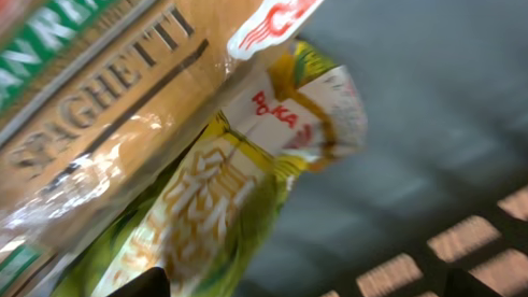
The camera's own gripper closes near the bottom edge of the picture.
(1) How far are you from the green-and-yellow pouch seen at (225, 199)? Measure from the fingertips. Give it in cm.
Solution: ~3.1 centimetres
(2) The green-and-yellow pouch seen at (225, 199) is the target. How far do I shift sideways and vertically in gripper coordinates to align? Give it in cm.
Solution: left by 1.9 centimetres, up by 2.1 centimetres
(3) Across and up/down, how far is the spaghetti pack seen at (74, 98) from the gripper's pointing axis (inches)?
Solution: left by 2.1 inches, up by 2.0 inches
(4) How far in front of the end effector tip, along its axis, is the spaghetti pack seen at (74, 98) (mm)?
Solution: ~11 millimetres
